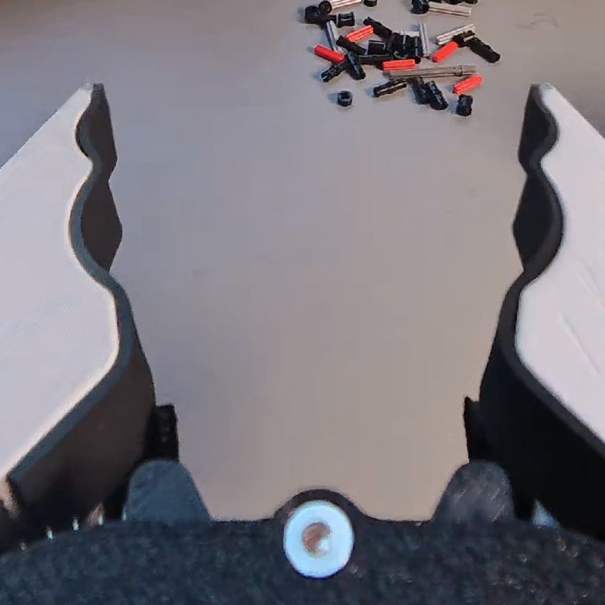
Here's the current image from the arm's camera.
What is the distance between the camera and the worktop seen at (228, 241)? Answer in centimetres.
24.9 centimetres.

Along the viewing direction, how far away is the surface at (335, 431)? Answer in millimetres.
220 millimetres.

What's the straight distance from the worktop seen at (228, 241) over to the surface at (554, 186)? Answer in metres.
0.169 metres.

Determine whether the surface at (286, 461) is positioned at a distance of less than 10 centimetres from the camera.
No.

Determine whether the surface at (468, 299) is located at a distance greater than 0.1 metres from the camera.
Yes.

